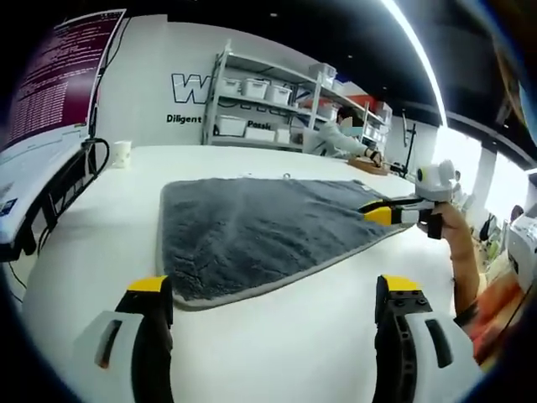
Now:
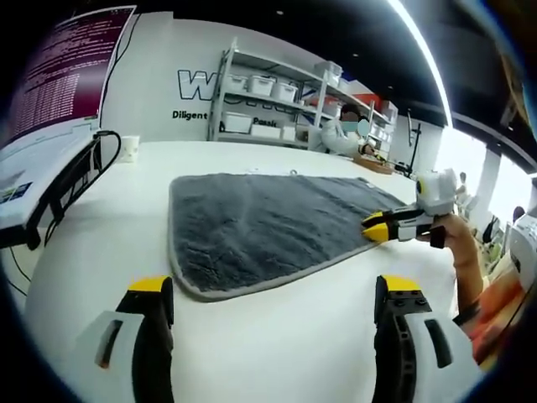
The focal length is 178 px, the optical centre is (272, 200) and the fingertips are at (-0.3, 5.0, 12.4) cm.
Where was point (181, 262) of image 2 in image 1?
[168, 270]
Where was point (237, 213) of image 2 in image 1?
[226, 218]
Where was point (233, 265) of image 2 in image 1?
[218, 273]
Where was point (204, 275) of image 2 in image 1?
[188, 284]
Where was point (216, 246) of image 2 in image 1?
[201, 253]
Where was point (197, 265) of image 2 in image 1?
[182, 273]
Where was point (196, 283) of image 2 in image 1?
[180, 291]
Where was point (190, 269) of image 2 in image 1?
[176, 277]
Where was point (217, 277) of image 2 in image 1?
[201, 285]
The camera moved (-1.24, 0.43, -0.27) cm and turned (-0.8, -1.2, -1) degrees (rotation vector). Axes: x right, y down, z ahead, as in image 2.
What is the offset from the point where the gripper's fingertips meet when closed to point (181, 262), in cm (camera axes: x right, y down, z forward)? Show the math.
Same point in image 1: (168, 270)
Lens distortion: too large to triangulate
Depth by eye ≈ 15.9 cm
Right of the camera ≈ -9.3 cm
Down from the camera ≈ 6.4 cm
From the fingertips = (right, down, depth) - fingertips = (-9.3, 6.4, 15.9) - (-0.3, 5.0, 12.4) = (-9.0, 1.4, 3.5) cm
Between the fingers? no
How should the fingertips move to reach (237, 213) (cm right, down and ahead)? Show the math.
Same point in image 1: (226, 218)
Lens distortion: small
Without the rotation = (226, 218) rotated by (0.8, 1.2, 1) degrees = (230, 215)
Shift in x = 230 - 237 = -7 px, too small to triangulate
Depth by eye ≈ 27.1 cm
Right of the camera = (x - centre x) · depth / focal length = (237 - 272) · 27.1 / 178 = -5.3 cm
Down from the camera = (y - centre y) · depth / focal length = (213 - 200) · 27.1 / 178 = 2.0 cm
From the fingertips = (right, down, depth) - fingertips = (-5.3, 2.0, 27.1) - (-0.3, 5.0, 12.4) = (-5.0, -3.0, 14.7) cm
Between the fingers? no
